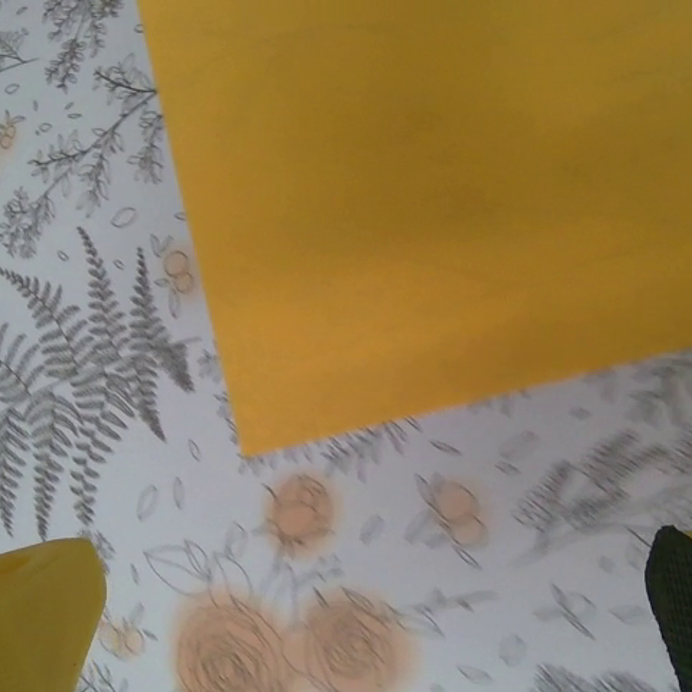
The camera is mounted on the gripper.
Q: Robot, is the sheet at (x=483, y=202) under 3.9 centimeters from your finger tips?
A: No.
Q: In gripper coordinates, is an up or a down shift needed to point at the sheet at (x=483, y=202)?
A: Up.
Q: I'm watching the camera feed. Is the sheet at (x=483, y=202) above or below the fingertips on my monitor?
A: Above.
